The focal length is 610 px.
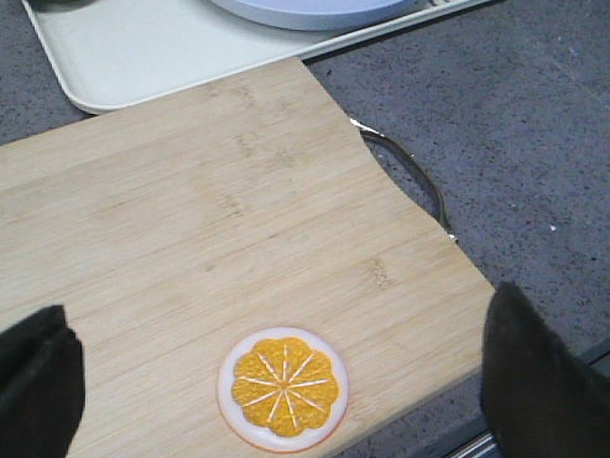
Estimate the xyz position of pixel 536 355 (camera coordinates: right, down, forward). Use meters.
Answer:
(0.035, 0.019, 0.093)

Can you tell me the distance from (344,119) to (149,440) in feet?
0.73

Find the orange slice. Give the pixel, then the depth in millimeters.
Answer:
(282, 386), 273 millimeters

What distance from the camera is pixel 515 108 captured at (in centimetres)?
41.8

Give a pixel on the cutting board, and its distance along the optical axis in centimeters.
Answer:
(150, 251), 31.5 centimeters

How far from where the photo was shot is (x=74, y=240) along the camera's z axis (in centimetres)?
31.7

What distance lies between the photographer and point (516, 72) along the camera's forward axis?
0.44 m

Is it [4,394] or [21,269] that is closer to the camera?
[4,394]

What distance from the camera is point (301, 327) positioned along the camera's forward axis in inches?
11.56

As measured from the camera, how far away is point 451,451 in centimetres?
29.5

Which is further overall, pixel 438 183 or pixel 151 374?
pixel 438 183

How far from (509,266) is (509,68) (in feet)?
0.58

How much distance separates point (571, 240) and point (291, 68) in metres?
0.21

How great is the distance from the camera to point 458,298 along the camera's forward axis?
30.8cm

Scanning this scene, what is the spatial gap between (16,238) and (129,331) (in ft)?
0.28

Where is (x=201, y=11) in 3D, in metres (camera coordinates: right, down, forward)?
(-0.080, -0.167, 0.467)

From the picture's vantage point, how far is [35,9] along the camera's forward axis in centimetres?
45.6

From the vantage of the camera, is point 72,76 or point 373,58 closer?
point 72,76

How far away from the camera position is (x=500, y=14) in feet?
1.59
